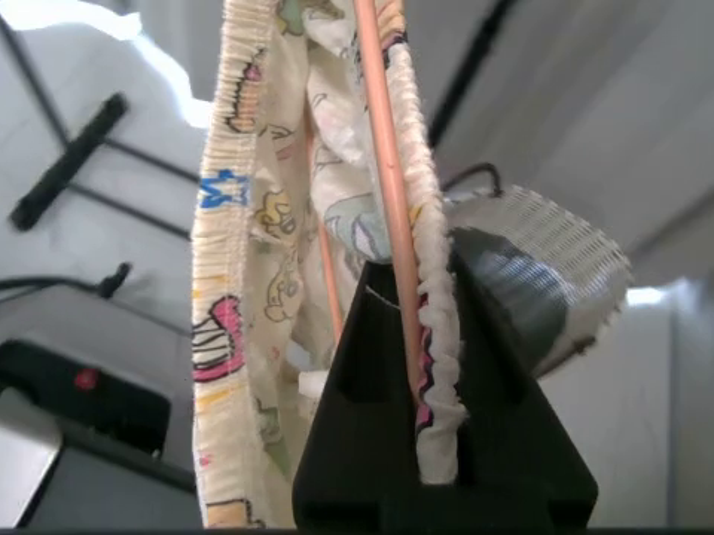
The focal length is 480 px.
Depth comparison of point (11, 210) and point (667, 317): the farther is point (667, 317).
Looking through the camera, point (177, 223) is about 1.11 meters away.
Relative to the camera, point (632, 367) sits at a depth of 1.19 meters.
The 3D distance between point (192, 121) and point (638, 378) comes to 1.29 meters.
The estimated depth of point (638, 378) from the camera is 1.18 meters.
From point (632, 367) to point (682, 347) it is 0.15 meters.
